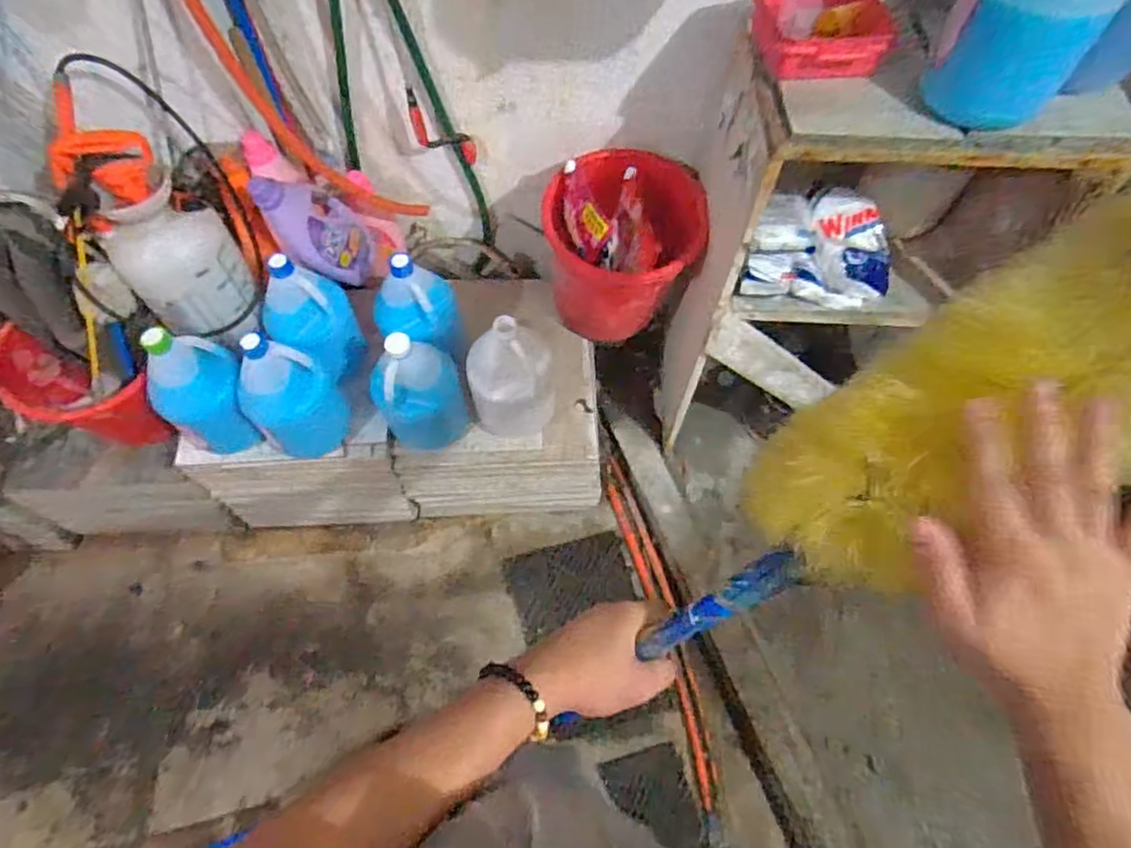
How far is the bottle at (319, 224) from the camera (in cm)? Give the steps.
Edge pixels: (248, 190), (375, 254)
Real span ≈ 25.3 cm
Span in pixels = √((375 − 248)² + (254 − 190)²) = 142 px
Focal length ≈ 630 px
Depth = focal length × real span / span in pixels = 630 × 25.3 / 142 = 112.2 cm
